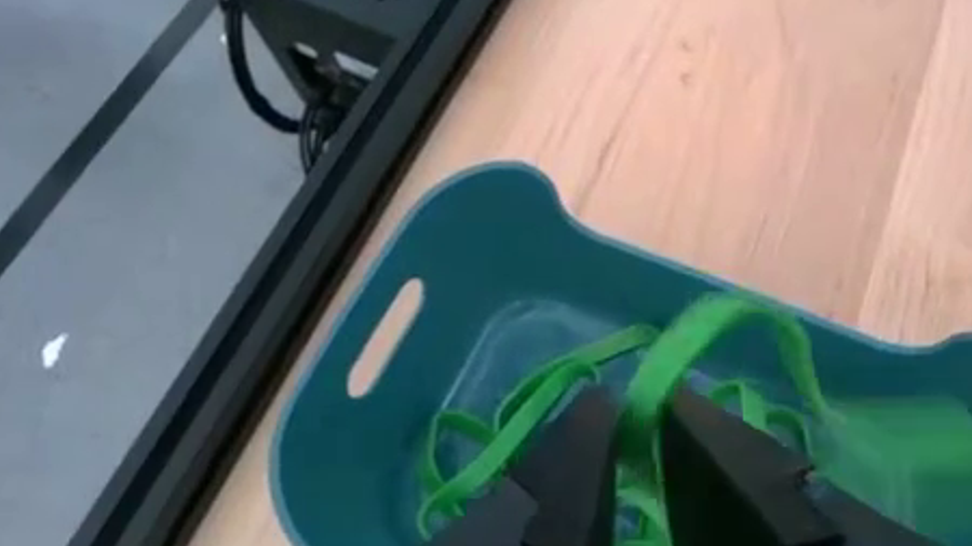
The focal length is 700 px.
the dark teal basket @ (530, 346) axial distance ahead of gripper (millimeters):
95
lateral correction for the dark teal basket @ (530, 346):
left
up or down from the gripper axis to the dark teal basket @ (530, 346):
down
